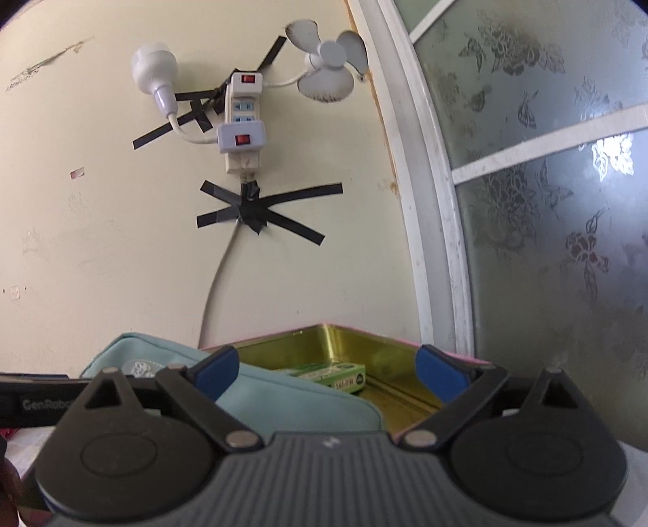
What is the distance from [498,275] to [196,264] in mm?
442

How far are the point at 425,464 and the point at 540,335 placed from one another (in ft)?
1.226

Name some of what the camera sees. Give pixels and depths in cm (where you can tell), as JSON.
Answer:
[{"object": "small white fan", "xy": [330, 61], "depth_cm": 30.2}, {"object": "white power strip", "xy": [242, 162], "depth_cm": 39.9}, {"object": "green carton", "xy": [335, 374]}]

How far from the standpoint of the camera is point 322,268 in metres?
0.471

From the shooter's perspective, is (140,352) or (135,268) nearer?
(140,352)

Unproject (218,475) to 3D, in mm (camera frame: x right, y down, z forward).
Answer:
(-21, 36, 44)

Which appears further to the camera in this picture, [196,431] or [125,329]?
[125,329]

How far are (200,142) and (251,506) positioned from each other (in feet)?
1.395

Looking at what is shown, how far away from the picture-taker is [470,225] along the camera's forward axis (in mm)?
422

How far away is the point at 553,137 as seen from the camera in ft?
0.779

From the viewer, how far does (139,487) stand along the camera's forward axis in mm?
36

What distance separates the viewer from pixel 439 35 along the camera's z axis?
339mm

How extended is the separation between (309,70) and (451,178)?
26.6 centimetres

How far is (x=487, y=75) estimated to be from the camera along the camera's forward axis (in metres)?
0.293

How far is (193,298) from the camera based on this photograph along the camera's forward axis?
1.378ft

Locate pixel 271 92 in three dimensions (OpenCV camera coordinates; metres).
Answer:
(-0.102, -0.321, 0.436)

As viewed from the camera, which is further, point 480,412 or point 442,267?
point 442,267

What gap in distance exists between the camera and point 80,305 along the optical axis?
1.201 ft
